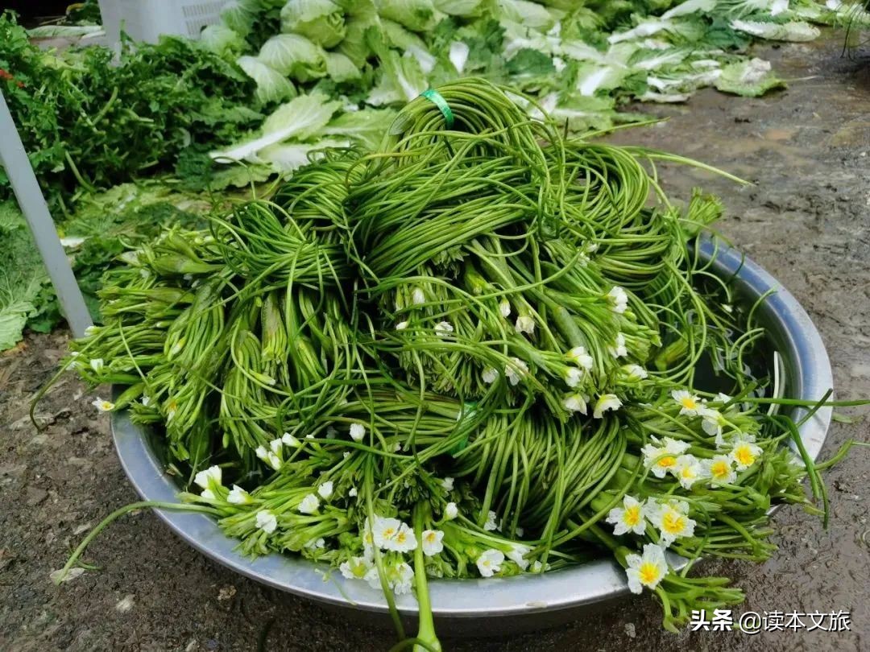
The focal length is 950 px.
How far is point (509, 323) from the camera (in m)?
0.784
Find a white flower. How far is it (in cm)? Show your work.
Position in the image: (645, 567)
Edges: (631, 591), (660, 546)
Size in the image = sqrt((660 - 631)**2 + (591 - 546)**2) = 54 px
Real size ~ 3.9 cm
Distance from the camera = focal length * real size / size in the image = 950 * 3.9 / 54 = 68.6 cm
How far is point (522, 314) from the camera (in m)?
0.789
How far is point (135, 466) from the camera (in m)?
0.792
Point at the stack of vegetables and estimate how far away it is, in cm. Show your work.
Position in the image: (457, 366)
Edges: (102, 308), (792, 423)
Size in the image = sqrt((792 - 102)**2 + (423 - 308)**2) = 700 px
Real size ~ 59.9 cm
Distance from the camera = focal length * real size / size in the image = 950 * 59.9 / 700 = 81.3 cm
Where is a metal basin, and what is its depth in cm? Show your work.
Position in the image: (492, 591)
Edges: (216, 560), (832, 382)
Size in the image = sqrt((832 - 216)**2 + (560 - 382)**2) = 641 px
Real size ~ 48.8 cm
Distance from the camera = focal length * real size / size in the image = 950 * 48.8 / 641 = 72.3 cm
